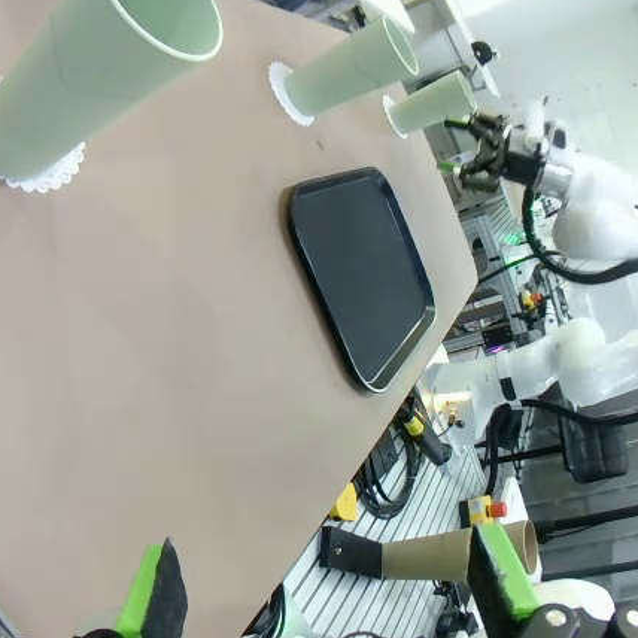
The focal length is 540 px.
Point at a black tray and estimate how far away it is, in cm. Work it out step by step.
Position in the image: (349, 233)
Edge pixels: (327, 177), (403, 362)
Span in the image = sqrt((403 - 327)^2 + (362 - 177)^2) = 200 px
Real span: about 26.2 cm
Distance from the camera = focal length * real span / span in the image = 540 * 26.2 / 200 = 70.7 cm
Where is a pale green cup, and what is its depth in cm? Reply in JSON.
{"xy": [376, 58], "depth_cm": 59.3}
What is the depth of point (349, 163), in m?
0.752
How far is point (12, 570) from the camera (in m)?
0.249
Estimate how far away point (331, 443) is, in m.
0.547
